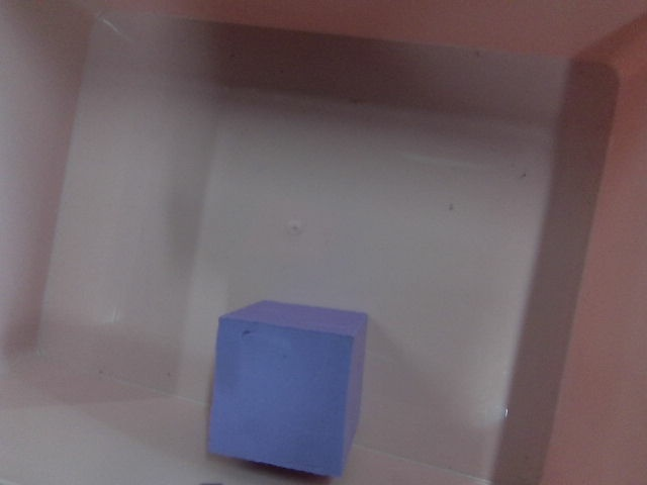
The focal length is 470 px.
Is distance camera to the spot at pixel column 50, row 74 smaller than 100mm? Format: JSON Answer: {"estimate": false}
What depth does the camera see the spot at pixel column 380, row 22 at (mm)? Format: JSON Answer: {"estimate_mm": 239}
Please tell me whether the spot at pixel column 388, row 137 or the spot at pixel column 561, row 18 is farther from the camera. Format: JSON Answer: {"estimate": "spot at pixel column 388, row 137"}
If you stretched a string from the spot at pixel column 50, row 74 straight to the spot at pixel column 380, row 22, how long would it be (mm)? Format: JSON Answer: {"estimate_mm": 189}
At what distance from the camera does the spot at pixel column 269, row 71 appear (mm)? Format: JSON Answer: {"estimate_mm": 266}
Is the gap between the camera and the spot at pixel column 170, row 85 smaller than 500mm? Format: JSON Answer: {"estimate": true}
